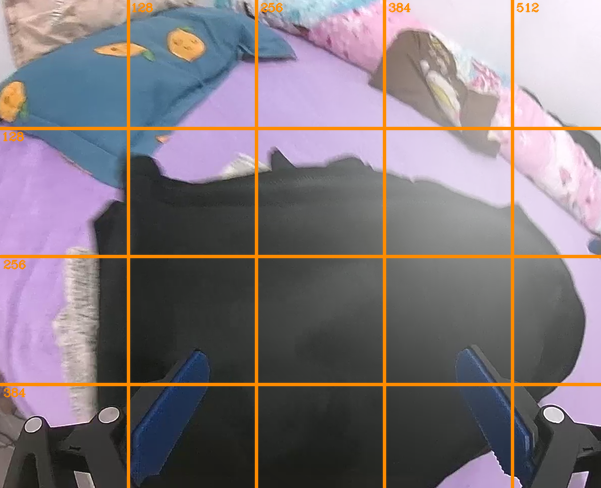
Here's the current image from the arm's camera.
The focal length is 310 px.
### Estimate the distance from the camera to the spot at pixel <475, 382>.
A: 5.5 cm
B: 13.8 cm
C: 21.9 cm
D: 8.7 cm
D

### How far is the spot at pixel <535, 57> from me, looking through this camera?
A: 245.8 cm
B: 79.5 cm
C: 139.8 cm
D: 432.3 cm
B

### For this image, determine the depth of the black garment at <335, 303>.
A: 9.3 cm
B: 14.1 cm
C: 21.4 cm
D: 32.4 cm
C

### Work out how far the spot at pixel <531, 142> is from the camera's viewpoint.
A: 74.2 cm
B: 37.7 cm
A

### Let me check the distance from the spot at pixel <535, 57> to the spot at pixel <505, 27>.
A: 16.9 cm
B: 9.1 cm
A

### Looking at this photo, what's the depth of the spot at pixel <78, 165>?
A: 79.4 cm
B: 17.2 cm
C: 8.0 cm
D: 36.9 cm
D

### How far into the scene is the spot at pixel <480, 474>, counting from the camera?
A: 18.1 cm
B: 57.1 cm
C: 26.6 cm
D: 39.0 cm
C

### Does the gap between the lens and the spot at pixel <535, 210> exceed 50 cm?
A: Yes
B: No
A

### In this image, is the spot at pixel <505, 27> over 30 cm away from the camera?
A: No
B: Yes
B

